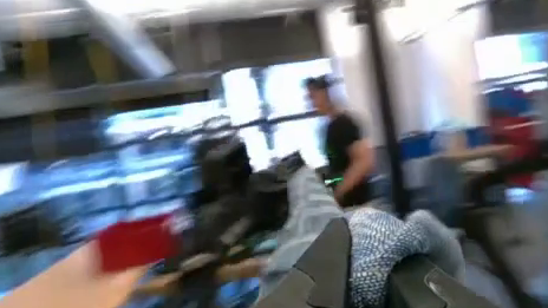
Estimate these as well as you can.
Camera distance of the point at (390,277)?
About 2.7 inches.
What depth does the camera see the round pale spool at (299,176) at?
I can't spot any round pale spool.
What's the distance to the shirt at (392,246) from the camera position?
About 3.1 inches.
